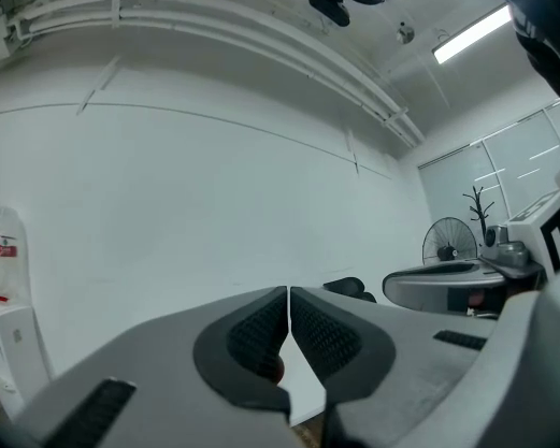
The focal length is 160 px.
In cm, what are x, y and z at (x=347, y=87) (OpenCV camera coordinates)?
(68.1, -137.8, 123.3)

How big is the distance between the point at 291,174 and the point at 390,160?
6.802 feet

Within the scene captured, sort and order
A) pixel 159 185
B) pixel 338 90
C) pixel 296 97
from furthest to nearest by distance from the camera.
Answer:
1. pixel 296 97
2. pixel 338 90
3. pixel 159 185

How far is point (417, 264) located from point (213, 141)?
294.9cm

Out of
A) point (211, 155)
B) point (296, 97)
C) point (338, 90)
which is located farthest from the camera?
point (296, 97)

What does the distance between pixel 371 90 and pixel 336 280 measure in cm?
191.1

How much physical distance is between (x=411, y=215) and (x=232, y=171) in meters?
2.67

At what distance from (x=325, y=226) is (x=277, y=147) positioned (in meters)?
0.74

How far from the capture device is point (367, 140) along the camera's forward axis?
77.25 inches

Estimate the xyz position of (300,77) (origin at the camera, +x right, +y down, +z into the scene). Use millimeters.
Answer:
(251, -1916, 1634)

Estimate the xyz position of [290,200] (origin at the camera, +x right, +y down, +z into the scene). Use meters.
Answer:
(0.078, -0.173, 1.172)

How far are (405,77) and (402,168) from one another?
1509 millimetres

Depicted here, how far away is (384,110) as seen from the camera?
4.811ft

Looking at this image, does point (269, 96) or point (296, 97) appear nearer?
point (269, 96)

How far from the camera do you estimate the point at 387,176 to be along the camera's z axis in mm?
1989

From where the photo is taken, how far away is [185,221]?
83.5 centimetres

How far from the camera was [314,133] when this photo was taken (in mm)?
1460

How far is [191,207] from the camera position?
0.86 metres

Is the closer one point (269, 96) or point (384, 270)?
point (269, 96)

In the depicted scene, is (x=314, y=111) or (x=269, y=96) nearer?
(x=269, y=96)

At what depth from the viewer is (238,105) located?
3.702 feet

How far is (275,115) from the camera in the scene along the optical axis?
4.218 feet

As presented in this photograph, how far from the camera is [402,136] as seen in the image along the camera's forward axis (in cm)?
180.5
